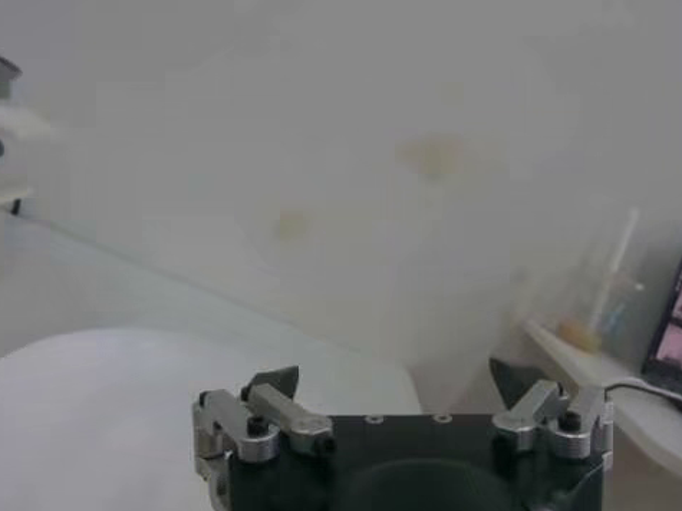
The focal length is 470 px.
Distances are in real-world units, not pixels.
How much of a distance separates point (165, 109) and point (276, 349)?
0.37 meters

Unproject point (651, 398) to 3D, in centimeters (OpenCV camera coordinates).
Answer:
(37.2, 17.1, 53.4)

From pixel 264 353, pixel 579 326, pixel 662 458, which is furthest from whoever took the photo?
pixel 579 326

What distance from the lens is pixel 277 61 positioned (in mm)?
656

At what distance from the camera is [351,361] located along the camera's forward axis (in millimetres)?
706

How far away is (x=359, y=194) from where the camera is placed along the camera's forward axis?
696 millimetres

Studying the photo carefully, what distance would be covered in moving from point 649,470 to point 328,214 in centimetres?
50.1

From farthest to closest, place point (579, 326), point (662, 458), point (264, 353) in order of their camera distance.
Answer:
point (579, 326), point (264, 353), point (662, 458)

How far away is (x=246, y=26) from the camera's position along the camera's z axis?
657 mm

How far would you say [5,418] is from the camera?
13.42 inches

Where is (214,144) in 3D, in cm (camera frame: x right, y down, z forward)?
(-17.7, -15.7, 68.5)

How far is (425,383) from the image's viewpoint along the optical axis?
77.4 centimetres

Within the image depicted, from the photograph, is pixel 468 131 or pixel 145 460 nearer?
pixel 145 460

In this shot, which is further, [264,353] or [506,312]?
[506,312]

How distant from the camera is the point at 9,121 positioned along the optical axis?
1.206ft

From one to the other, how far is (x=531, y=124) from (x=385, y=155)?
21.7 cm

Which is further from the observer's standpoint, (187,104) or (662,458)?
(187,104)

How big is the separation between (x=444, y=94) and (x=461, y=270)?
26.2 centimetres

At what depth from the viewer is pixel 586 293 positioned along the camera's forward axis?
0.71 metres

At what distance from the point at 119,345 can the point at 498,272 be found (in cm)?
52.9

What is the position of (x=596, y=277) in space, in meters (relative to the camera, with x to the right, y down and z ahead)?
(0.398, 0.035, 0.706)

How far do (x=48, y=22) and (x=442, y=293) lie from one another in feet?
2.20

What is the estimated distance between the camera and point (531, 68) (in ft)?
2.13
